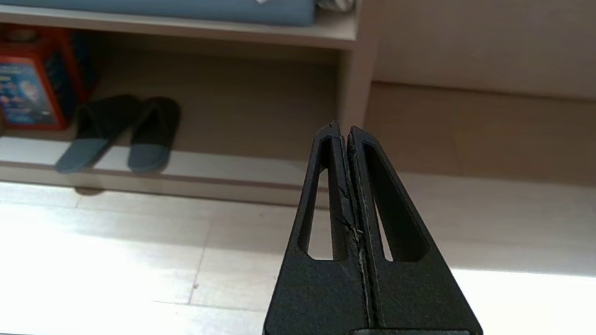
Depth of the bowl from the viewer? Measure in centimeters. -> There isn't a bowl in this view.
Give the 3D distance separating the spot at pixel [144, 300] and the slippers seen at [150, 139]. Measure in centimeters. -> roughly 35.3 cm
Estimate the camera's range to the spot at pixel [260, 251]. Measure in centimeters. -> 83.8 cm, roughly.
